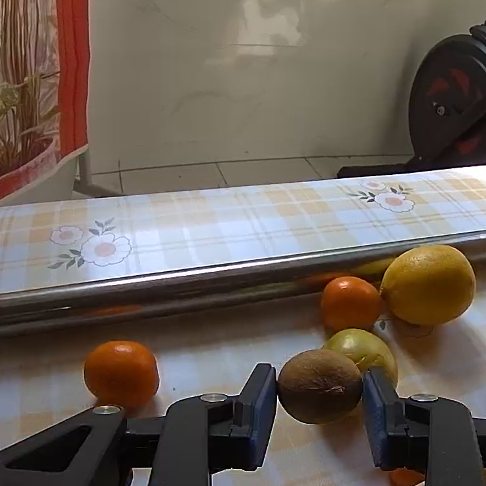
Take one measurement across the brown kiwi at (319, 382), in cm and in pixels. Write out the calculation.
Actual size ~ 2.3 cm
Edge pixels: (312, 350), (328, 423)
Apparent size = sqrt((328 - 312)**2 + (423 - 350)**2) = 75 px
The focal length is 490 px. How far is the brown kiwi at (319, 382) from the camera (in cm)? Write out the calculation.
Depth = focal length * actual size / apparent size = 490 * 2.3 / 75 = 15.0 cm
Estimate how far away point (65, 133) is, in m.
0.972
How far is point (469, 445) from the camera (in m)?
0.083
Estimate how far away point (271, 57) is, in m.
1.342
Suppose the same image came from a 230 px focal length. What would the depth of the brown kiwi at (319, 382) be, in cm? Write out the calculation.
Depth = focal length * actual size / apparent size = 230 * 2.3 / 75 = 7.1 cm
